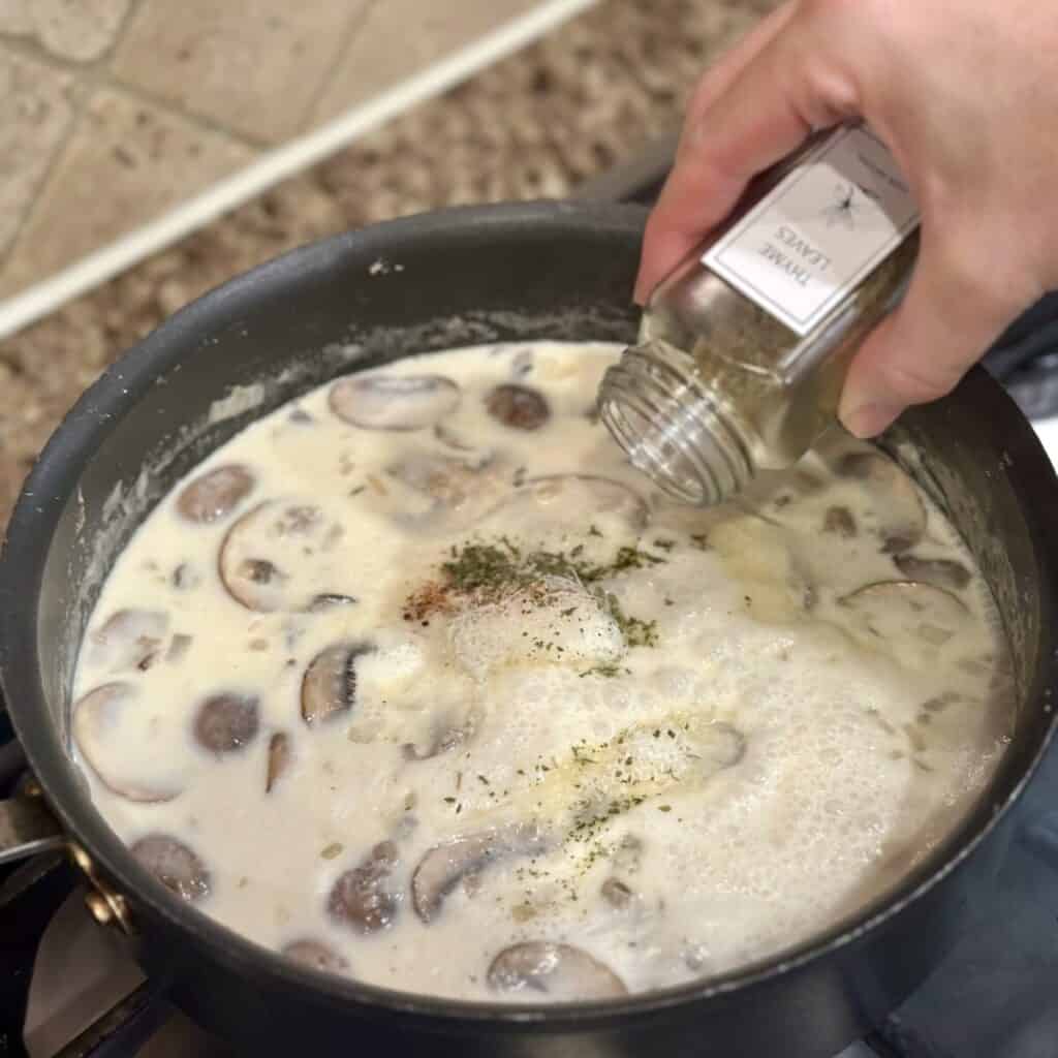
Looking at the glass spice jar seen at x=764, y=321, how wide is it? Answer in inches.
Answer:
1.9 inches
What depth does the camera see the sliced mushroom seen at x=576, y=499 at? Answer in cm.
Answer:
69.4 centimetres
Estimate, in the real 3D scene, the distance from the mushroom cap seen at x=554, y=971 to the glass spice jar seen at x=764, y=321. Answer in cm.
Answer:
16.5 centimetres
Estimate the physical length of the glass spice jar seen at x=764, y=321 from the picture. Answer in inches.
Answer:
3.9 inches
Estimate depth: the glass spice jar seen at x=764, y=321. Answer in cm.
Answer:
59.8 centimetres
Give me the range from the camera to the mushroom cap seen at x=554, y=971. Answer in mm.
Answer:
583 millimetres
